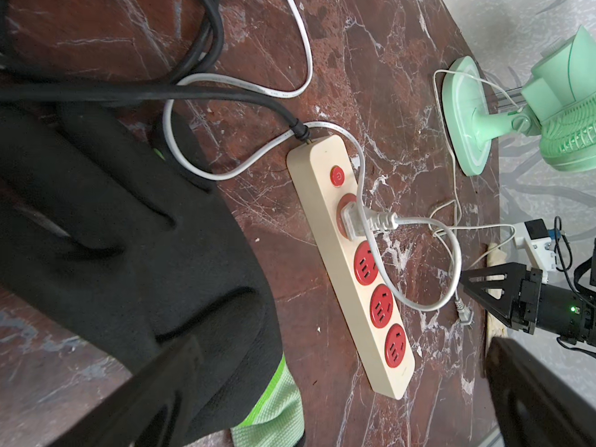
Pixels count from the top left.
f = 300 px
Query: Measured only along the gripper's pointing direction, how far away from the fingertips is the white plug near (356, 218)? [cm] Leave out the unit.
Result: 14.1
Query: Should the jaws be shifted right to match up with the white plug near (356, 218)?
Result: Yes.
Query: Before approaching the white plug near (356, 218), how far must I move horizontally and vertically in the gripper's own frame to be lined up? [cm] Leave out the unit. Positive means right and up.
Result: 1.2, -4.4
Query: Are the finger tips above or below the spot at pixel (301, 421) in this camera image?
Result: Above.
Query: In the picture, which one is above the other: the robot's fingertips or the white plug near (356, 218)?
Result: The white plug near (356, 218).
